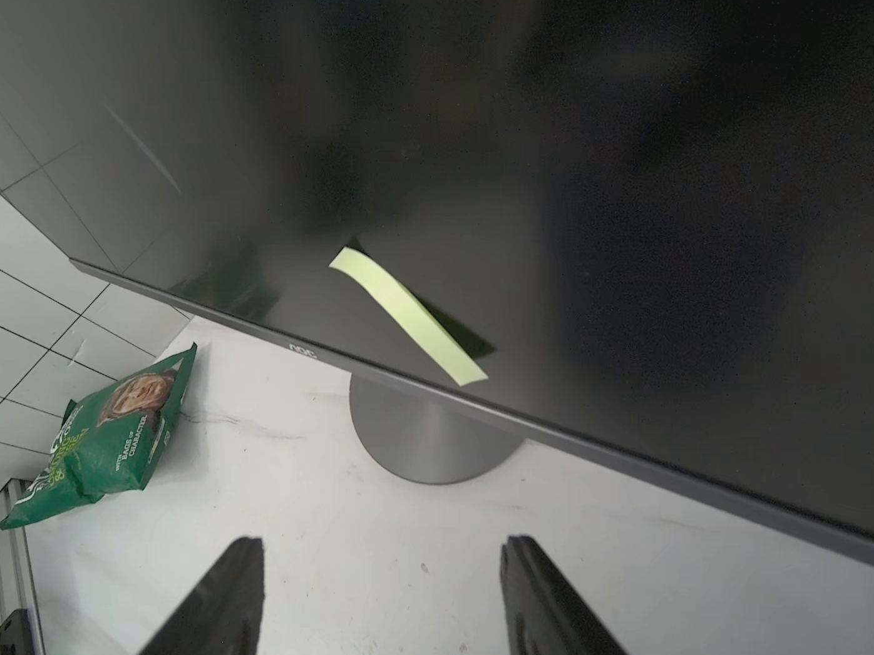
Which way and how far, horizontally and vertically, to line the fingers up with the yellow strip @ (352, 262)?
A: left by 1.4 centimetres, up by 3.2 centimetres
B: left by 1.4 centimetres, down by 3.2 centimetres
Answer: A
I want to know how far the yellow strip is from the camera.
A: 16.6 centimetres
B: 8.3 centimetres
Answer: A
